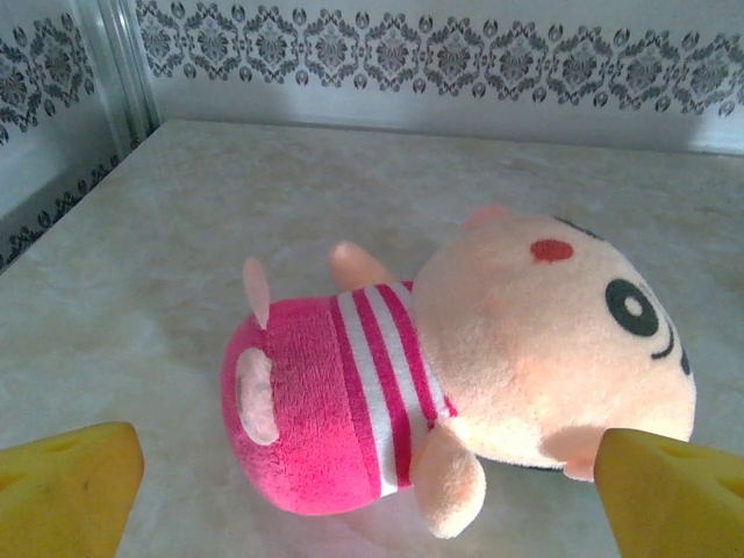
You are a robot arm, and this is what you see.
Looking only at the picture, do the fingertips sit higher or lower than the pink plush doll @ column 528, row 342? The fingertips are lower in the picture.
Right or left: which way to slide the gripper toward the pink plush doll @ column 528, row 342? Right, I think.
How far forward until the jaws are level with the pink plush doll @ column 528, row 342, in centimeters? 5.7 centimeters more.
